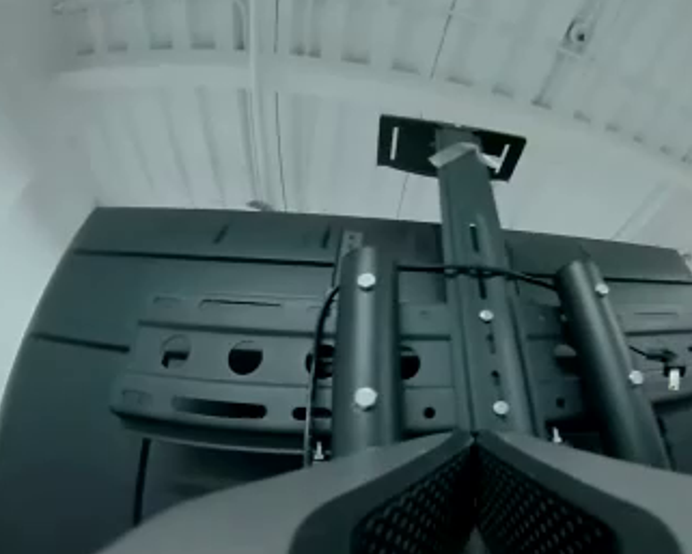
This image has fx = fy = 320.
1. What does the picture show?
A view looking up at the back of a large dark screen on a metal mount with two round posts, beneath a white ceiling, with part of a gripper at the bottom.
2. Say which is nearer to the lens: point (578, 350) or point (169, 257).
point (578, 350)
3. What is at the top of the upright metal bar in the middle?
A flat black plate with slots
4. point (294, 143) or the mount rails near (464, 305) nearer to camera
the mount rails near (464, 305)
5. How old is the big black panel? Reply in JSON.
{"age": null, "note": "can't tell from the photo"}
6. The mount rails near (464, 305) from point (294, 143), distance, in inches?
69.3 inches
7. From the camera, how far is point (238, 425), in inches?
9.9 inches
